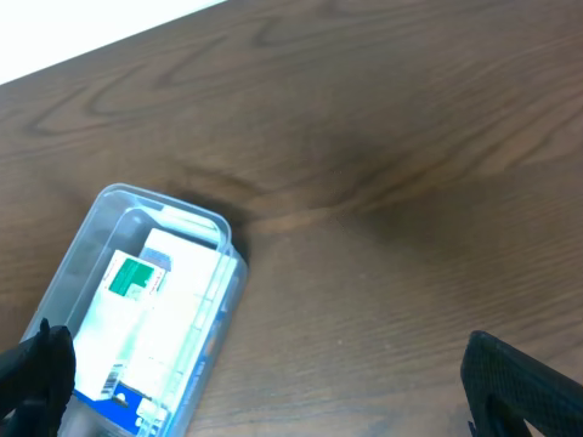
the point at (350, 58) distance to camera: 46 cm
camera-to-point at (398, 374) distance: 33 cm
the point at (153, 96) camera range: 49 cm
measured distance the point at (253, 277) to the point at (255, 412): 12 cm
